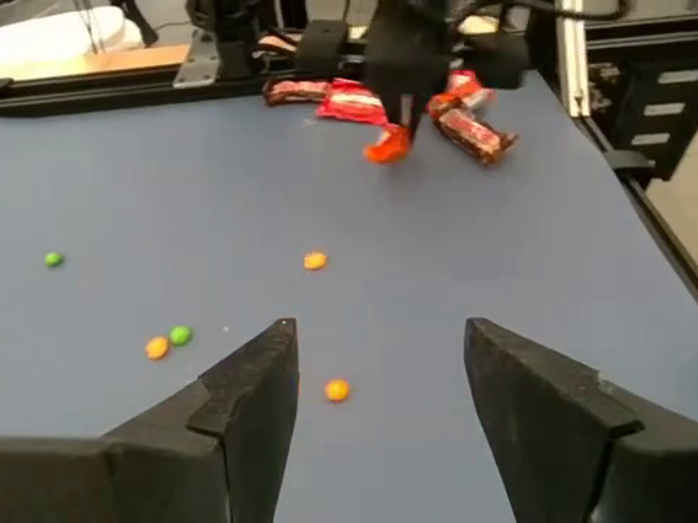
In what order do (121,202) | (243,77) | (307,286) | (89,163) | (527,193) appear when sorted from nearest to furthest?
(307,286), (527,193), (121,202), (89,163), (243,77)

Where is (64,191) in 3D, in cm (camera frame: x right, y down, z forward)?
(-29.1, -7.2, 47.3)

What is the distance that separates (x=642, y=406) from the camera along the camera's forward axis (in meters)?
0.066

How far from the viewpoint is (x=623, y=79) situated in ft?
1.924

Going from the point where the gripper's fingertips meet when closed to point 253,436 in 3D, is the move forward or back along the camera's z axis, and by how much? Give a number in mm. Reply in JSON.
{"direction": "back", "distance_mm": 39}

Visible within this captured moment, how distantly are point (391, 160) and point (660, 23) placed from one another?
1.370 ft

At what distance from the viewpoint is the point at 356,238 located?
0.394 m

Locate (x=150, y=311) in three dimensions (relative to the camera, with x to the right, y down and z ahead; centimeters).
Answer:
(-15.3, 3.9, 35.8)

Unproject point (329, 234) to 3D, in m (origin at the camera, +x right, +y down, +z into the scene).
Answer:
(-0.017, -0.023, 0.401)

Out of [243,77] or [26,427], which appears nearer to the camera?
[26,427]

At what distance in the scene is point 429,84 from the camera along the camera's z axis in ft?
1.150

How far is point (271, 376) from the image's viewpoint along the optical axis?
0.257 ft

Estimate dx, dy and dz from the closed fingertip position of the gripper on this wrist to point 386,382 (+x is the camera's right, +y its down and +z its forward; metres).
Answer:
(0.016, 0.058, 0.194)

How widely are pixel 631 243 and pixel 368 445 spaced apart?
259mm

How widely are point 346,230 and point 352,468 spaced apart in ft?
0.652

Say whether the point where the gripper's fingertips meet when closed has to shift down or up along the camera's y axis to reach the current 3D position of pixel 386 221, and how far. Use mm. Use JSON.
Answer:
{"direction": "up", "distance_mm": 54}

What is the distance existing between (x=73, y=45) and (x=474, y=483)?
1.513 metres

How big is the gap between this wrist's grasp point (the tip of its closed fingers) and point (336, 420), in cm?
19.6

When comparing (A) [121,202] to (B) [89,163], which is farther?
(B) [89,163]

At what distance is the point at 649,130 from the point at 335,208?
47.5cm

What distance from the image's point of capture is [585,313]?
1.081 ft

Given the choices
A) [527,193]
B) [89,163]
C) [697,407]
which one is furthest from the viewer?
[89,163]

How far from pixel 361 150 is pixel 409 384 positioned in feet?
0.865

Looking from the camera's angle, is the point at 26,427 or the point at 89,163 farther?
the point at 89,163

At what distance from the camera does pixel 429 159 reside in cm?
46.3

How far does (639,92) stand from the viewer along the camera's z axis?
1.934 feet

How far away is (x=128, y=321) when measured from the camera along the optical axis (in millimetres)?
353
